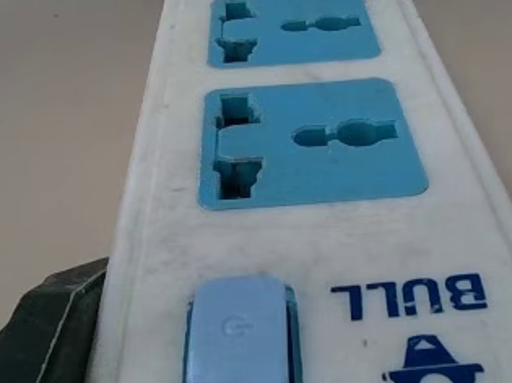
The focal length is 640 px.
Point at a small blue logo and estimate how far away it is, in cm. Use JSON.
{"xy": [426, 357], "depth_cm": 6.9}
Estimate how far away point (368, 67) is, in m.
0.117
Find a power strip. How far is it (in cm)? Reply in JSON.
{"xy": [340, 369], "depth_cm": 6.8}
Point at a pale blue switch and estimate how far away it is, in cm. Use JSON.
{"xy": [238, 348], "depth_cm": 6.8}
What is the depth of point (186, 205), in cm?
9.0
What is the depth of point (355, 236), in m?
0.083
